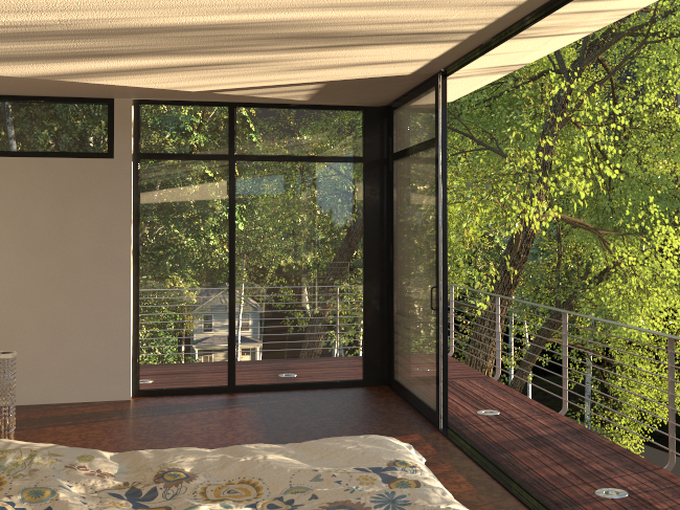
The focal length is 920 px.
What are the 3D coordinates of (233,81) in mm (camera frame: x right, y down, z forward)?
(-615, -1017, 5466)

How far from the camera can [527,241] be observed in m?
11.8

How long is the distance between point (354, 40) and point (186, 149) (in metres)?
3.67

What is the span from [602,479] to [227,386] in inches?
152

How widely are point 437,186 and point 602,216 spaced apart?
27.9 feet

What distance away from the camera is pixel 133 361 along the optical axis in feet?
26.3

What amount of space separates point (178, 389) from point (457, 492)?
3687 millimetres

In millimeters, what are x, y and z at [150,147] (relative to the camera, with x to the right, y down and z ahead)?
(-1581, -912, 7974)

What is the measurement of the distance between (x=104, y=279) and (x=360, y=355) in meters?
2.25

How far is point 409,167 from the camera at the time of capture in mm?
7344

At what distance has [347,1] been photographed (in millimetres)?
3688

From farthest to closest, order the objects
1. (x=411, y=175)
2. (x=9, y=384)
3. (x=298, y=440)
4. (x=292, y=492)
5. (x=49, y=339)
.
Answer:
(x=49, y=339), (x=411, y=175), (x=298, y=440), (x=9, y=384), (x=292, y=492)

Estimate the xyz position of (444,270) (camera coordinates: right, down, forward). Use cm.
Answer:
(73, 11, 650)

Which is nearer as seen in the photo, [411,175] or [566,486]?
[566,486]

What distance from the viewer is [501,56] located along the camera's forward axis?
19.8ft

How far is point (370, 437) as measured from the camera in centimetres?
365

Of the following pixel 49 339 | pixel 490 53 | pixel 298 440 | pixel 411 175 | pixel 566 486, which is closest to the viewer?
pixel 566 486

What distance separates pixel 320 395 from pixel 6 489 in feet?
16.7

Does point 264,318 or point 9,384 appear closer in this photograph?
point 9,384

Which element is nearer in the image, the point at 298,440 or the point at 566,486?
the point at 566,486

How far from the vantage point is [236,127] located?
26.5 feet

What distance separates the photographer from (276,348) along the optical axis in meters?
8.18

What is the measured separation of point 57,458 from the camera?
3.23 m
